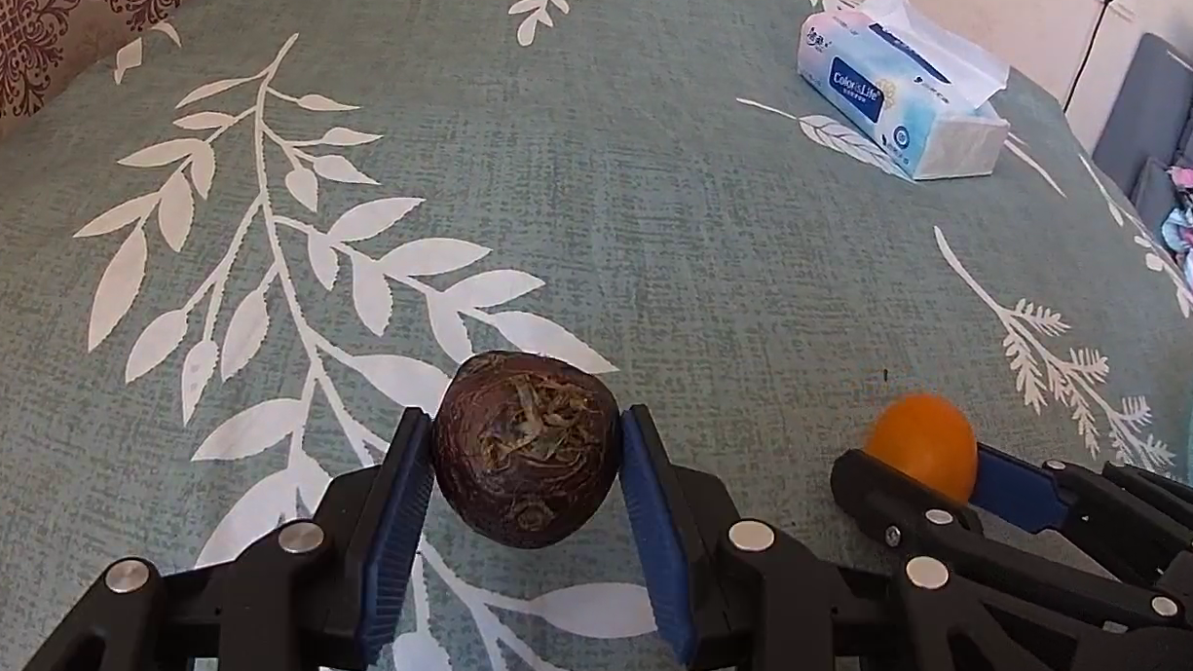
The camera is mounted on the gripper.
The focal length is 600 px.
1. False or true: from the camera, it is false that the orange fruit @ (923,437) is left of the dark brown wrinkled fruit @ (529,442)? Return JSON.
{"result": "true"}
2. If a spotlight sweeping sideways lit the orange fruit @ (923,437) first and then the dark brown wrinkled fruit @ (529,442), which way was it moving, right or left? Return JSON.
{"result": "left"}
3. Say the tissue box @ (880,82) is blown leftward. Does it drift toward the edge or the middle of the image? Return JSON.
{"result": "the middle"}
